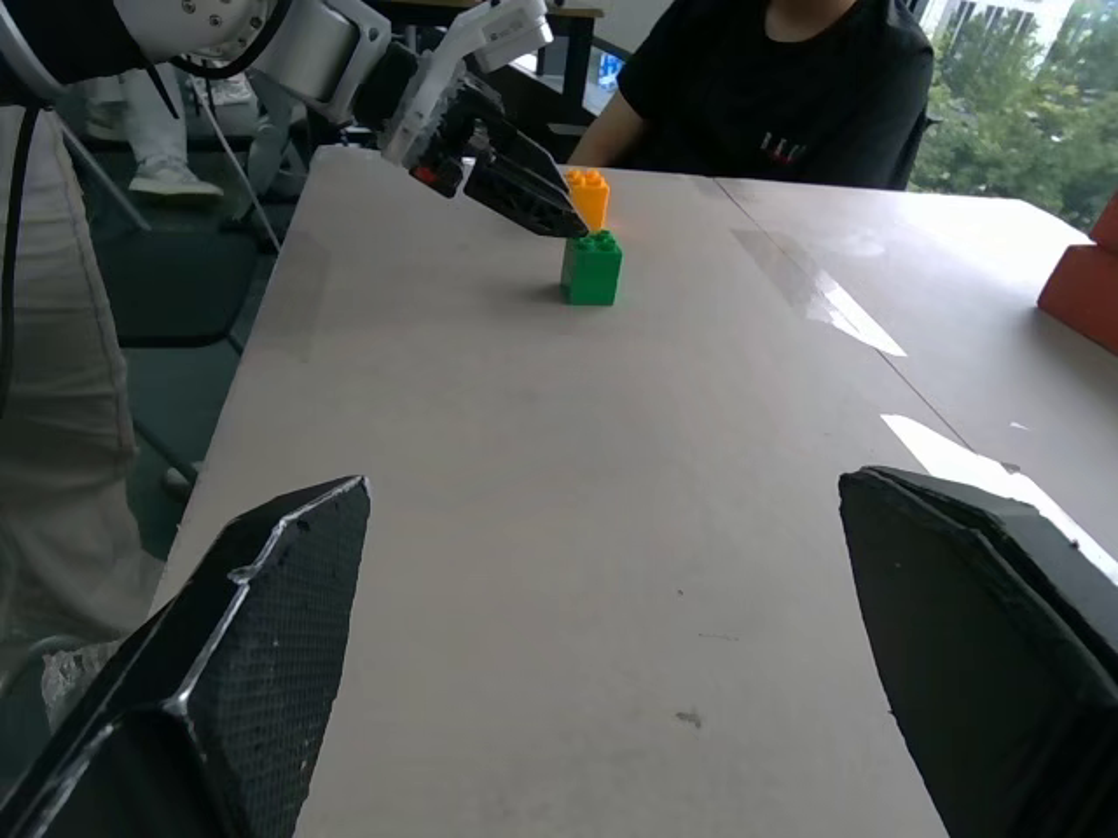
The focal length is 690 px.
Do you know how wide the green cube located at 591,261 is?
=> 3.7 cm.
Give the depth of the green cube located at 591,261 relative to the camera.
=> 44.4 cm.
